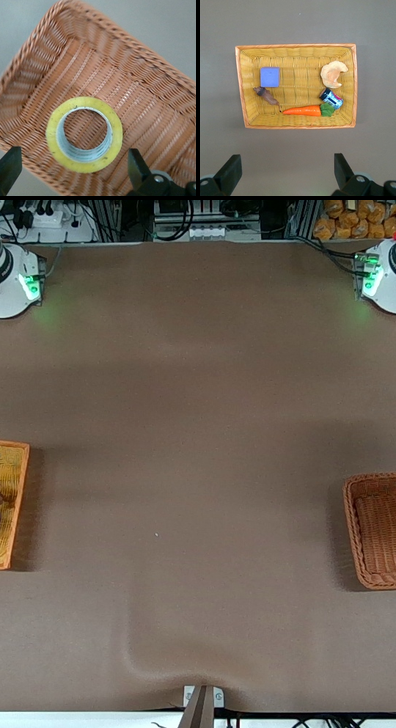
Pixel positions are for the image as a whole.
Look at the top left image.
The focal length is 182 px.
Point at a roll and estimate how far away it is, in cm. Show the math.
Pixel: (73, 161)
Edges: (63, 102), (105, 166)
Size in the image = √((105 − 63)² + (166 − 102)²) = 77 px
True size ≈ 11.2 cm
Depth = focal length × true size / size in the image = 182 × 11.2 / 77 = 26.5 cm
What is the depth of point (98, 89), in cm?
31.7
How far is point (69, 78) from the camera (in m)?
0.319
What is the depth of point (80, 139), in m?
0.319
